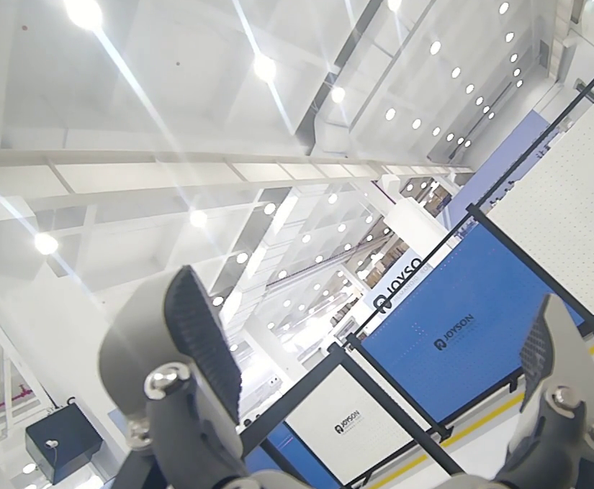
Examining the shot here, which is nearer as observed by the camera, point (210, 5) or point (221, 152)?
point (210, 5)

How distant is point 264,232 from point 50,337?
6.895m

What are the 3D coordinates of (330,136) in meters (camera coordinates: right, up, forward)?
(1.057, 3.345, 10.958)

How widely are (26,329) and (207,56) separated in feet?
19.176

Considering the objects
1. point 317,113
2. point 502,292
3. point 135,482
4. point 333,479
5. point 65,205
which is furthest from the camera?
point 317,113

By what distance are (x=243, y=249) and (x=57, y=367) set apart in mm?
6988

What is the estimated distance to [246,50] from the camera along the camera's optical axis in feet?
26.251

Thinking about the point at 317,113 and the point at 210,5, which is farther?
the point at 317,113

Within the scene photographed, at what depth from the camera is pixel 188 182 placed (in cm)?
819.7

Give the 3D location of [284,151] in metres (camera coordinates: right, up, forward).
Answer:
(-0.343, 2.690, 10.482)

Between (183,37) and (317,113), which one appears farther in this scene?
(317,113)

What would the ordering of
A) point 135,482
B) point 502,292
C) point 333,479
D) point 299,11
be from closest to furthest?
point 135,482, point 502,292, point 333,479, point 299,11

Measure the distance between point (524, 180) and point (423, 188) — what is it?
38.593 ft

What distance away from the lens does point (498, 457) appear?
1622mm

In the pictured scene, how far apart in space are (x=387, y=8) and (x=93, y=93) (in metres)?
6.989

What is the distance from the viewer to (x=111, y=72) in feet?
22.437

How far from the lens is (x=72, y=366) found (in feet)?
16.085

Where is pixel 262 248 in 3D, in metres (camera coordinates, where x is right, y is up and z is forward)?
(-1.065, -0.134, 11.387)

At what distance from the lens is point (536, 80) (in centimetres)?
1187.7

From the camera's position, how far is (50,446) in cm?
370.6

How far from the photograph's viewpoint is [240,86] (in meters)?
8.459

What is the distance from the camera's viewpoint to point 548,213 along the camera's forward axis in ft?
6.263

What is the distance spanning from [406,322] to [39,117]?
7.101 metres
